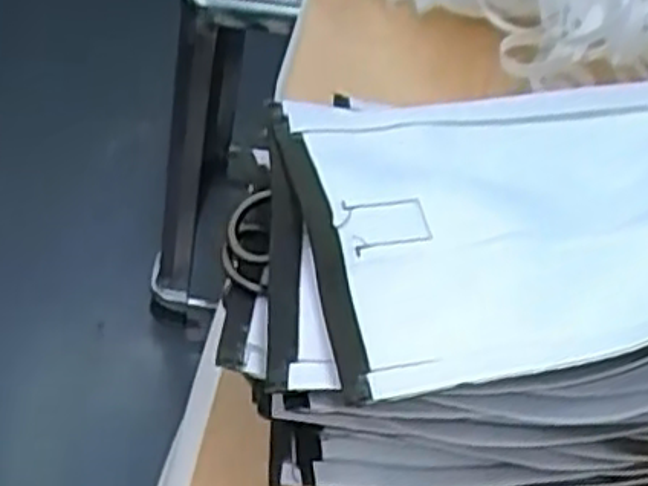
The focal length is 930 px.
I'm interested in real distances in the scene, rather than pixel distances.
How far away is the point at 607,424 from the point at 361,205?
4.09 inches

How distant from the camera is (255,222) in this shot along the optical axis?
315 mm

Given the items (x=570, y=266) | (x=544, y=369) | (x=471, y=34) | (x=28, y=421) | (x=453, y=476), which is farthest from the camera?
(x=28, y=421)

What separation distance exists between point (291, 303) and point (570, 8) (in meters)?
0.311

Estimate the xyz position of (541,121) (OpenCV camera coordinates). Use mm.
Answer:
(79, -44, 348)

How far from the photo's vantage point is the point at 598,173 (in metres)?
0.317

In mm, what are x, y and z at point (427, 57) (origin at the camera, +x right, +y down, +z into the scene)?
(66, -120, 608)

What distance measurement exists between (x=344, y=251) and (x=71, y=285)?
3.722 ft

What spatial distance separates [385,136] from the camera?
0.329 m

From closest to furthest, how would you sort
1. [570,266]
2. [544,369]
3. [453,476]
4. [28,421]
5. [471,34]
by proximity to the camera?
1. [544,369]
2. [570,266]
3. [453,476]
4. [471,34]
5. [28,421]

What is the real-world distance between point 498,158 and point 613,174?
1.47 inches

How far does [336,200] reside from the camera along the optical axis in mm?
293

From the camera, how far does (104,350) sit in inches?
52.84

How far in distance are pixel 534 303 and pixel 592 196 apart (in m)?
0.055

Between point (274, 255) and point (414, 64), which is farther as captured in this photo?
point (414, 64)

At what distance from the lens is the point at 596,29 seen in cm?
50.8

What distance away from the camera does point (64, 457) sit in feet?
4.327

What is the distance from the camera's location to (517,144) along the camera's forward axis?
0.334 meters

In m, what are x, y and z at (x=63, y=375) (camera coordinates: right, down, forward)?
(-0.383, 0.194, 1.343)

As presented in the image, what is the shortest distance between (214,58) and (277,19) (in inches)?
4.37

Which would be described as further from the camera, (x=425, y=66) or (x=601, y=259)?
(x=425, y=66)

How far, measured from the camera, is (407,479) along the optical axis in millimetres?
323

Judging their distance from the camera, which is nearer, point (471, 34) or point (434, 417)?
point (434, 417)
